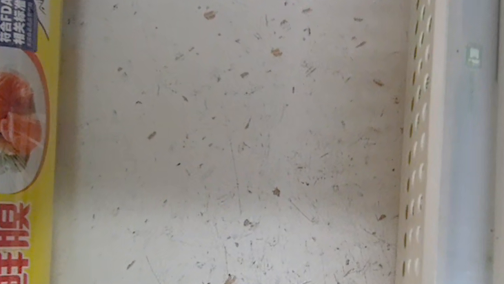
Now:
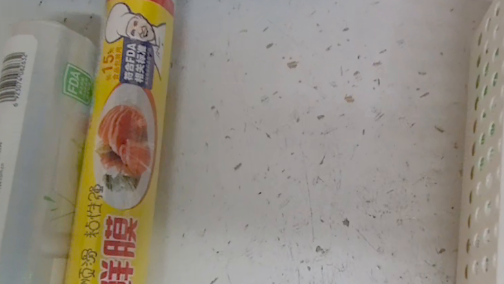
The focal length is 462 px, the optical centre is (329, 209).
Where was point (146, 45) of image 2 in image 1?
[26, 0]
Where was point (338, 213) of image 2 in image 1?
[267, 182]
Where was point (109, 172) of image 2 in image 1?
out of view
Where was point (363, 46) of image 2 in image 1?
out of view
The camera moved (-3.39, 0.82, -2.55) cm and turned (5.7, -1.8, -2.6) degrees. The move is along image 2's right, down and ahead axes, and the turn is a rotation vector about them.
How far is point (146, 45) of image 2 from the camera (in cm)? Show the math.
In image 1: (26, 0)
Lens distortion: small, but non-square pixels can throw off triangulation
Depth: about 27.1 cm
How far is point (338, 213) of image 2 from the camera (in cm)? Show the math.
In image 1: (267, 182)
Lens distortion: small
Without the rotation = (267, 182) rotated by (-5.7, 1.8, 2.6) degrees = (282, 226)
Parallax in x = 282 - 338 = -56 px
Pixels from centre = 282 - 329 = -47 px
Depth = (focal length * move right - pixels from centre * move ahead) / parallax = (462 * (-3.39) - (-47) * (-2.55)) / (-56) = (-1566.18 - 119.85) / (-56) = -1686.03 / (-56) = 30.1 cm
